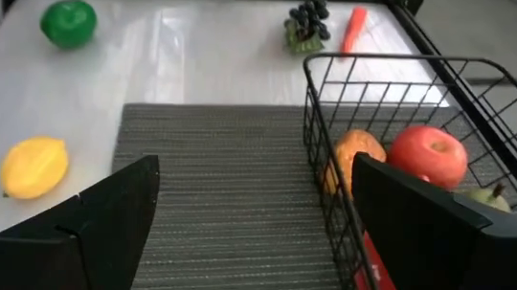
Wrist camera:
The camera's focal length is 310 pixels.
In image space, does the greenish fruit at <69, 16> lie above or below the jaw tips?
The greenish fruit at <69, 16> appears above the jaw tips in the image.
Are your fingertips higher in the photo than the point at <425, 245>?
Yes.
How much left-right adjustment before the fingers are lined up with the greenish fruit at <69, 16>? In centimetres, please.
Roughly 24.5 cm left for the greenish fruit at <69, 16>.
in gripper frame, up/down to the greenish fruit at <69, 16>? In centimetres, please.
That's 3.6 cm up, gripper frame.
